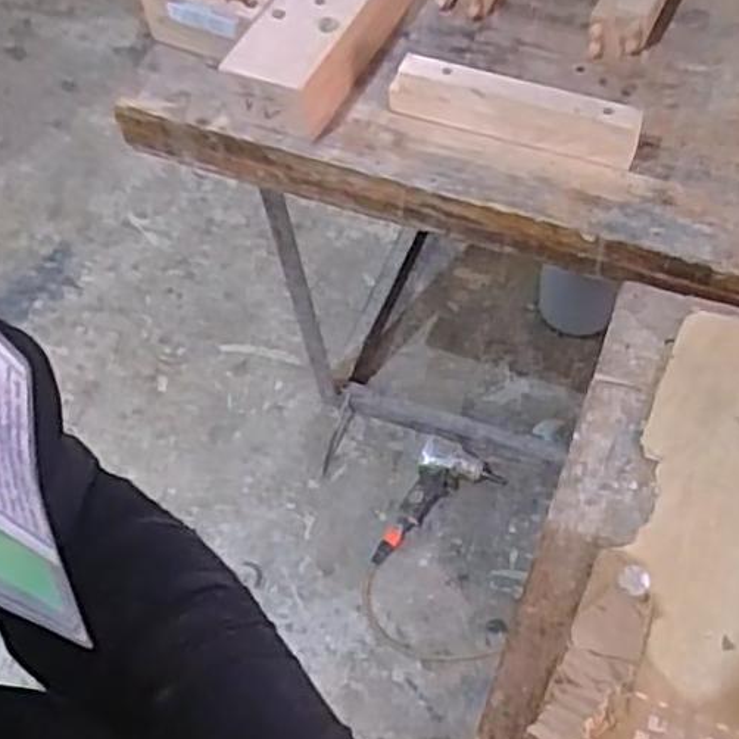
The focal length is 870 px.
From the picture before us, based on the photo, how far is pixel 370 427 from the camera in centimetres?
153.6

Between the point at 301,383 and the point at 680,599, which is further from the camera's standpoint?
the point at 301,383

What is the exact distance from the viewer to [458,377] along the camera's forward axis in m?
1.589

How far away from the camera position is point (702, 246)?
0.714 metres

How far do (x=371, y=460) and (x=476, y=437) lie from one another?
0.600 ft

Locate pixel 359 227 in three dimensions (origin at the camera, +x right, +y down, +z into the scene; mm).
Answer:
(-13, -277, 1765)

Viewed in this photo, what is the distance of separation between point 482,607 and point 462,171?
790 mm

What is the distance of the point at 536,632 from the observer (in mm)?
546

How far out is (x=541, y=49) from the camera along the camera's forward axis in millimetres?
859

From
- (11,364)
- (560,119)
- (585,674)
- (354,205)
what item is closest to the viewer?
(11,364)

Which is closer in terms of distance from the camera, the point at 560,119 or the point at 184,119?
the point at 560,119

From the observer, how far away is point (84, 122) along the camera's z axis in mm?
2031

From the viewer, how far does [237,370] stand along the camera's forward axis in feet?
5.497

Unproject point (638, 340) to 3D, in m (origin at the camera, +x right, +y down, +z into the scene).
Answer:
(0.209, -0.022, 0.660)

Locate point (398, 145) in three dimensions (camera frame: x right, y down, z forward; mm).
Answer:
(29, -203, 817)

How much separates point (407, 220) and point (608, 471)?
1.101 ft

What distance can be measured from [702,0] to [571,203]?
319mm

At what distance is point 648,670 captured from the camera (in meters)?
0.519

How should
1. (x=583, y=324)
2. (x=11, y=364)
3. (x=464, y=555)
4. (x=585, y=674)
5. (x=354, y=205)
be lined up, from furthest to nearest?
(x=583, y=324)
(x=464, y=555)
(x=354, y=205)
(x=585, y=674)
(x=11, y=364)

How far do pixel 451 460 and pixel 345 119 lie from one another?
74.6 centimetres

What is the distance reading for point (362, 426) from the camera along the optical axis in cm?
153.9

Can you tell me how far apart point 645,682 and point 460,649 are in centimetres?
83.8

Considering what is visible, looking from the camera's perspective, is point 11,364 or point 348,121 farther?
point 348,121
